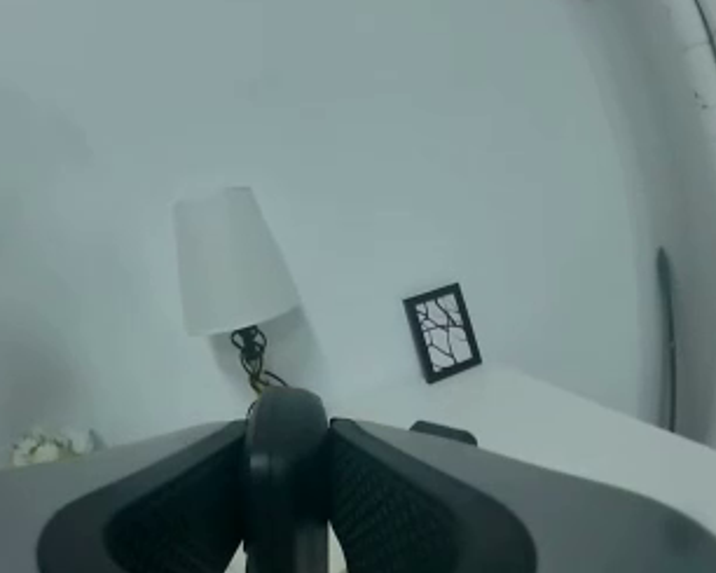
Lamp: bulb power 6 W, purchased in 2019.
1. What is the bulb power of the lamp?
6 W
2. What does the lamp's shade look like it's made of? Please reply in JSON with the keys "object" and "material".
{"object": "lampshade", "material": "fabric or a similar fabric-like material"}
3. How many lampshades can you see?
Just one.
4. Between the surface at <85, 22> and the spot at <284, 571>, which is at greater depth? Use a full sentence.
As for the surface at <85, 22> and the spot at <284, 571>, the farther away is the surface at <85, 22>.
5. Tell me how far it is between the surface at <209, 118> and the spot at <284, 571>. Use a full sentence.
The distance of the surface at <209, 118> from the spot at <284, 571> is about 58.6 centimetres.
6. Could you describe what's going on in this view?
A gripper with dark, textured fingers reaches in from the bottom of the view toward a white surface against a pale wall. A lamp with a white shade and a twisted dark stem stands behind it, with a small black-framed piece to its right. Some pale flowers peek in at the lower left, and the whole scene is tilted and a little hazy.
